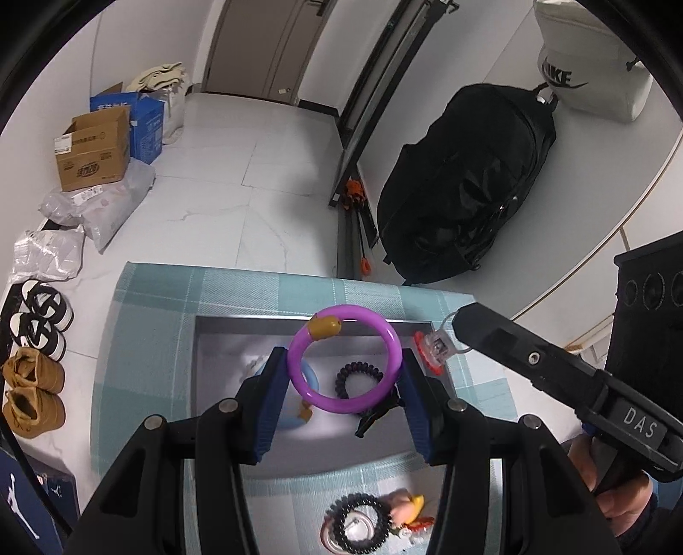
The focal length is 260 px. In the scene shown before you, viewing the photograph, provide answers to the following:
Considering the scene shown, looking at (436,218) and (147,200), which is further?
(147,200)

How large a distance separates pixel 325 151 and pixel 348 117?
609mm

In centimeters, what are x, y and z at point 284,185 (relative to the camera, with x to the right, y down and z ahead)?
(-24.4, -45.8, 106.2)

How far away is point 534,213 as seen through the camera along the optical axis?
1.217 feet

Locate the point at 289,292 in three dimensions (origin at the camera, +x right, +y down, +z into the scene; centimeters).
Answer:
(-5.0, 0.1, 25.1)

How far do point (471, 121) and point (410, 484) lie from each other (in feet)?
1.710

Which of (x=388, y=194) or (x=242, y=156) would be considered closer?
(x=388, y=194)

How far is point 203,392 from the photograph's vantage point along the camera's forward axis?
165 mm

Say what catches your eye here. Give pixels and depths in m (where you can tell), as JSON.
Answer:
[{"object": "open grey box", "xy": [222, 342], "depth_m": 0.169}, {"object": "black coiled hair tie", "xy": [359, 380]}, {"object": "white bag", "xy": [593, 77]}, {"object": "checked teal cloth", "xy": [145, 325], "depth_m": 0.172}, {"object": "light blue bracelet", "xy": [309, 380]}, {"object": "purple bracelet", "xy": [344, 357]}]

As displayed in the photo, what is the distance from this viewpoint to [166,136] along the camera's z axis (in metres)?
0.913

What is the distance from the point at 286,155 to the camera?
1228 mm

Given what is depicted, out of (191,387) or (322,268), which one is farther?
(322,268)

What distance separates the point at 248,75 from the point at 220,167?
132.5 cm

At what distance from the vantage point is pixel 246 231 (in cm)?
83.7

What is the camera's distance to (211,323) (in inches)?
5.90

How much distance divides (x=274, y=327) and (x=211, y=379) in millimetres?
69

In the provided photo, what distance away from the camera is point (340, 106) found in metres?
1.805

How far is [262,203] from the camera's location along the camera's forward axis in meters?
0.944
